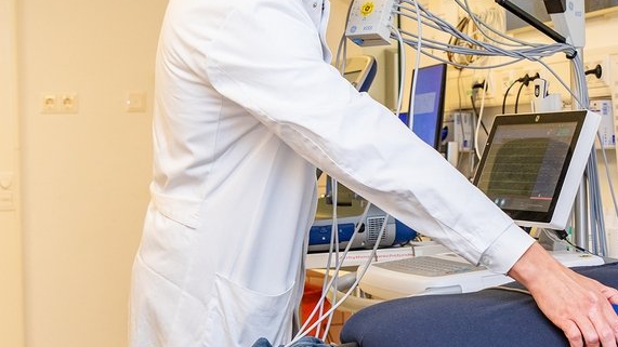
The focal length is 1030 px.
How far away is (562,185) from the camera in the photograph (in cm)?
223

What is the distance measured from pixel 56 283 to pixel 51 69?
2.79ft

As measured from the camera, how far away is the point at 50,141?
13.3 feet

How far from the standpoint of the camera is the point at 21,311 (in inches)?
158

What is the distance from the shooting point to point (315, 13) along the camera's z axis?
70.4 inches

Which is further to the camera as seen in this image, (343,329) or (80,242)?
(80,242)

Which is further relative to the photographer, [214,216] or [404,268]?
[404,268]

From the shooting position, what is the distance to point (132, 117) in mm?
4150

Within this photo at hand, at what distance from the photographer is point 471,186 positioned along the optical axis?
1484mm

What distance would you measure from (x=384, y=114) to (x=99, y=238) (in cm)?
281

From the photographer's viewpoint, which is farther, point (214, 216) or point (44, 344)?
point (44, 344)

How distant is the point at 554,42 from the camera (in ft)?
8.60

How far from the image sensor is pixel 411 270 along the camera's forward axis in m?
2.26

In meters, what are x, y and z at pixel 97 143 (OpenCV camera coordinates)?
(-0.85, -0.12, 4.11)

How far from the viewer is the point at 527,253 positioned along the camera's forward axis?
1.46 m

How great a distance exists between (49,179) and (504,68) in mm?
1898

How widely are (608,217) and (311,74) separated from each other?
146cm

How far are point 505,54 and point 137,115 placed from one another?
7.29ft

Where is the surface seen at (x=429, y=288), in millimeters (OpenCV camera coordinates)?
(243, 231, 2106)

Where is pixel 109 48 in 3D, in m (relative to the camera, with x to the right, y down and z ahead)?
(-0.80, -0.50, 4.10)

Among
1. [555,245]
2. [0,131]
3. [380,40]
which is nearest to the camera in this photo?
[380,40]

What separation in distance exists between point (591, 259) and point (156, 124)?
102 centimetres

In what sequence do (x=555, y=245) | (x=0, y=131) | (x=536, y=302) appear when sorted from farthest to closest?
(x=0, y=131)
(x=555, y=245)
(x=536, y=302)
